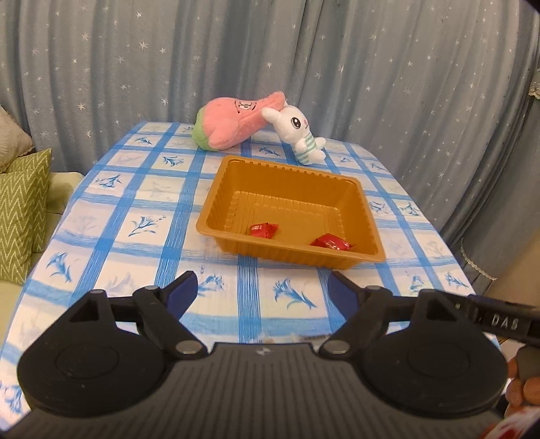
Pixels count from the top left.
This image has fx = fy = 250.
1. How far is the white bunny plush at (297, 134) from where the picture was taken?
58.1 centimeters.
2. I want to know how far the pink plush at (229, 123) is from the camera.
56.2 centimeters.
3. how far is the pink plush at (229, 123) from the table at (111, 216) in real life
33.5 centimeters.
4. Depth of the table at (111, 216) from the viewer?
39.1 centimeters.
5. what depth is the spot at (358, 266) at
40.2 centimeters.
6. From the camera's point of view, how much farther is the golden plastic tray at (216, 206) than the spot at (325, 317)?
6.4 centimeters.
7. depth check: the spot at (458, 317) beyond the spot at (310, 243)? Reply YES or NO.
NO.
